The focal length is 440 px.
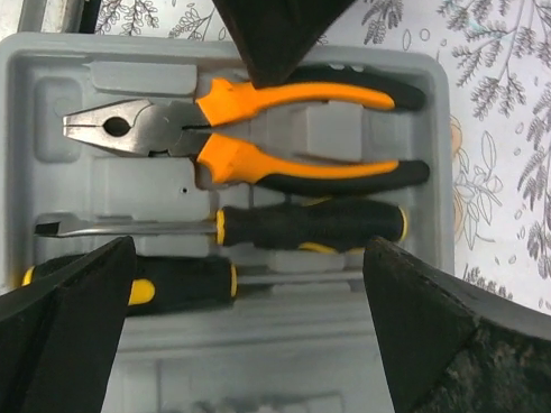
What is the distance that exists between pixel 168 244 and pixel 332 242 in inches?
2.78

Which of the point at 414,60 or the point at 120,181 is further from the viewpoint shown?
the point at 414,60

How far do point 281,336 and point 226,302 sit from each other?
3.1cm

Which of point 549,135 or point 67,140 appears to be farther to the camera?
point 549,135

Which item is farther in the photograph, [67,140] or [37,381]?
[67,140]

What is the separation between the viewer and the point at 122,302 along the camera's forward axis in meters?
0.13

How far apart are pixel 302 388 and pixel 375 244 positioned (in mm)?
97

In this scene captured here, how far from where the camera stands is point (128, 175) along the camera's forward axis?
0.595 feet

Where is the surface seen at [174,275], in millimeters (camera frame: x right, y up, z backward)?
(-41, -28, -177)

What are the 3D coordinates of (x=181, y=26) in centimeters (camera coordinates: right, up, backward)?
(-4.5, 8.6, -20.5)

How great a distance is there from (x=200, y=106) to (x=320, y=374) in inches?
5.20

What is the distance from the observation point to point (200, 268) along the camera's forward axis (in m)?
0.18

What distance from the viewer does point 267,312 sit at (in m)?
0.20

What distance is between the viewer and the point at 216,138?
0.602 ft

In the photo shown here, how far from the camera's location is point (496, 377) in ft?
0.23

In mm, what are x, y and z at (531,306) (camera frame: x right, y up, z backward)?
(140, -55, -249)

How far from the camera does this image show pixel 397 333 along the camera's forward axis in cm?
11.7

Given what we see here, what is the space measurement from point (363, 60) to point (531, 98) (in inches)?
4.51

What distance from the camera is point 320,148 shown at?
19.9 centimetres

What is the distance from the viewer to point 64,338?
0.304ft

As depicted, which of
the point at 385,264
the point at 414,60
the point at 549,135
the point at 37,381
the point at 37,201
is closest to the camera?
the point at 37,381

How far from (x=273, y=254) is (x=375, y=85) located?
0.09 metres

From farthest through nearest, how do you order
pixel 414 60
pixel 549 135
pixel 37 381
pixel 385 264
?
pixel 549 135
pixel 414 60
pixel 385 264
pixel 37 381
